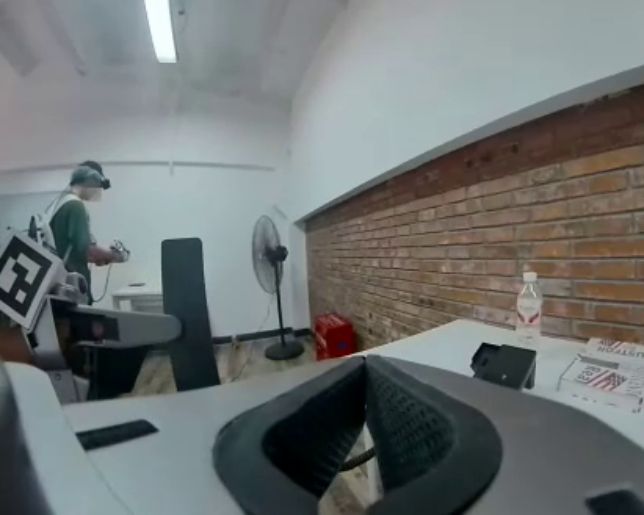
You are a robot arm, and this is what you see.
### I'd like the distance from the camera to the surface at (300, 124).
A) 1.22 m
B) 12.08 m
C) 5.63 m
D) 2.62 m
D) 2.62 m

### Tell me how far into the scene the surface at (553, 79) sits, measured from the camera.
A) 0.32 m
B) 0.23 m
A) 0.32 m

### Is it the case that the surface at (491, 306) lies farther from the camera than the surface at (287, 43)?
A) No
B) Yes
A) No

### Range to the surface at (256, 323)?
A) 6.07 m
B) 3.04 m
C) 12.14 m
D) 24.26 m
B) 3.04 m

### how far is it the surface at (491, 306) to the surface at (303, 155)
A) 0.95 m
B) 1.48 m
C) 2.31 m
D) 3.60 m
C) 2.31 m

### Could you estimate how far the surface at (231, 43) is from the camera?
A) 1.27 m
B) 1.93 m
B) 1.93 m

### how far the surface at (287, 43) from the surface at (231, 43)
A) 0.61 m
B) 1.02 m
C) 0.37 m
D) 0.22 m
A) 0.61 m

